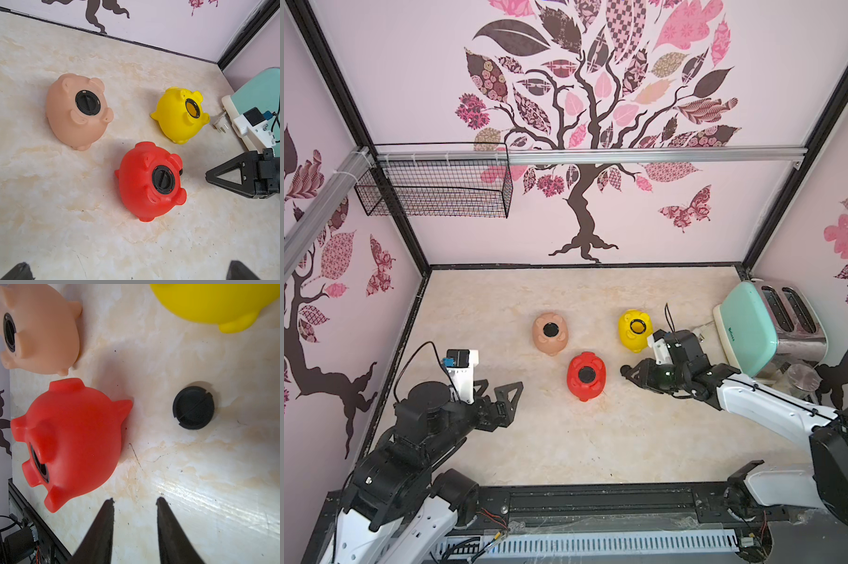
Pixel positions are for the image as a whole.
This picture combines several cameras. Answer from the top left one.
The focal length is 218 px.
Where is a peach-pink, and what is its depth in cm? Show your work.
Pixel: (88, 102)
Edge pixels: (48, 120), (106, 101)
Apparent size = √((106 - 48)² + (120 - 101)²) = 61 px
Physical size ≈ 9.9 cm
Distance = focal length · physical size / apparent size = 218 · 9.9 / 61 = 35.4 cm
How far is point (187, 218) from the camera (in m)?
0.436
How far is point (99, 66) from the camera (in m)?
0.558
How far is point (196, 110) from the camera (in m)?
0.492
